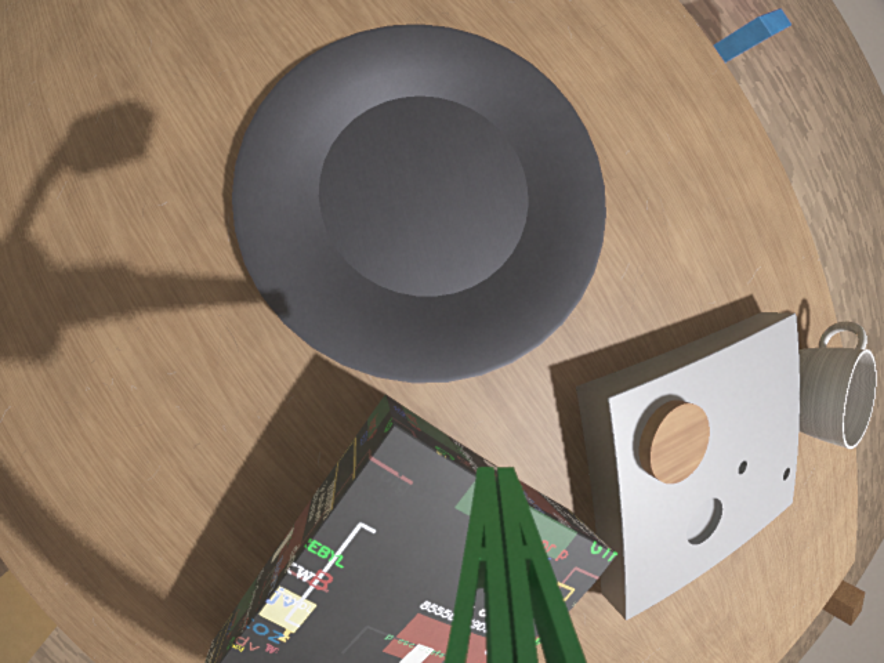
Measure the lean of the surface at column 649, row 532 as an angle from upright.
90°.

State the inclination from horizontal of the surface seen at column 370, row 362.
19°.

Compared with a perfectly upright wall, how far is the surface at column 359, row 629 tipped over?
90°.

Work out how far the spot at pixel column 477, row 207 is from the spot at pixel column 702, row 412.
0.19 m.

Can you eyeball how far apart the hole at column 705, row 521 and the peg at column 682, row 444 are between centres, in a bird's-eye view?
0.09 m.

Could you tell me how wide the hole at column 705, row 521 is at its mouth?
0.04 m.

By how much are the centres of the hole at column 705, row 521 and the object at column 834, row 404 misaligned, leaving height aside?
0.19 m.

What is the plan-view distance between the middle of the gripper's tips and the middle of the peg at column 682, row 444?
0.16 m.

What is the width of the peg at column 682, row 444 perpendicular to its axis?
0.05 m.

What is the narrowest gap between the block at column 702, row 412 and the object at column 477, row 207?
0.05 m.

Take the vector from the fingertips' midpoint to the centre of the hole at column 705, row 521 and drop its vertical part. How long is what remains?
0.24 m.

